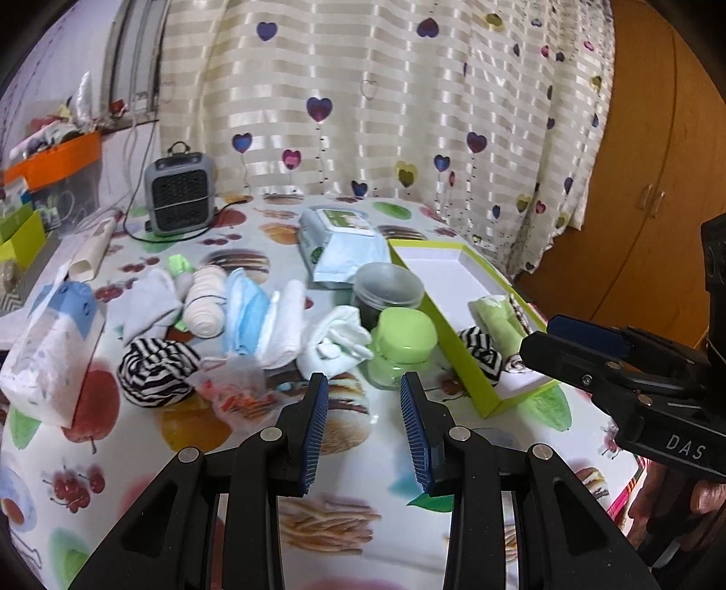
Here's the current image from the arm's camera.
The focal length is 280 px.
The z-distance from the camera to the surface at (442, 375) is 267 millimeters.
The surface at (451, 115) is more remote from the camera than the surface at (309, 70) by 110 millimeters.
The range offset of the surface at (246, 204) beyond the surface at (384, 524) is 369 millimeters.
